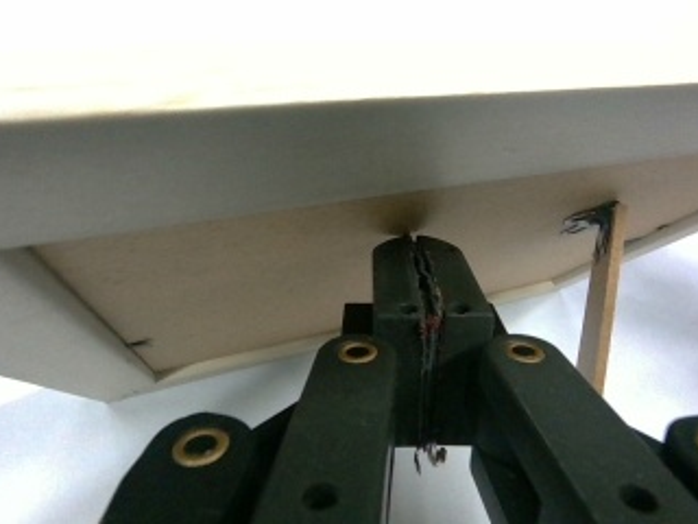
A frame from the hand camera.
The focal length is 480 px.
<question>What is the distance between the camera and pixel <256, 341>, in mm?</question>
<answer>Looks like 207 millimeters.</answer>
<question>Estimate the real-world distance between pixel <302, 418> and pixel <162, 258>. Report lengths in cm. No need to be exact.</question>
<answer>It's about 5 centimeters.</answer>
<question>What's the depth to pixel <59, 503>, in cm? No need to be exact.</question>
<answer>Close to 18 centimeters.</answer>
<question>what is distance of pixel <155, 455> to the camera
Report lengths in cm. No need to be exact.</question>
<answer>Pixel <155, 455> sits about 6 centimeters away.</answer>
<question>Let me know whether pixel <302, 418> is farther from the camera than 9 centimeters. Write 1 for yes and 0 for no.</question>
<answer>0</answer>
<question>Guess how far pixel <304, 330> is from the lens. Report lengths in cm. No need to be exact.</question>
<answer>Estimated at 21 centimeters.</answer>
